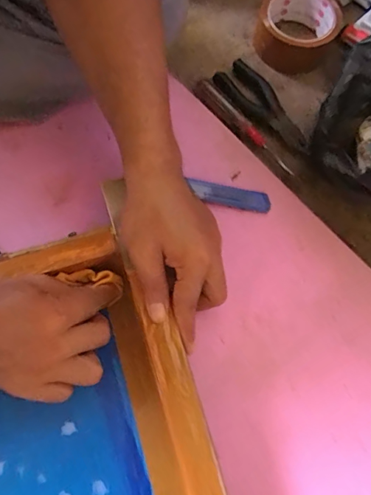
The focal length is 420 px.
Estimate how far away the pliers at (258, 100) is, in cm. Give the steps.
Edges: (218, 72), (303, 153)
True size parallel to the image plane ≈ 14.3 cm
Size in pixels = √((303 − 218)² + (153 − 72)²) = 117 px
Distance = focal length × true size ÷ size in pixels = 420 × 14.3 ÷ 117 = 51.3 cm
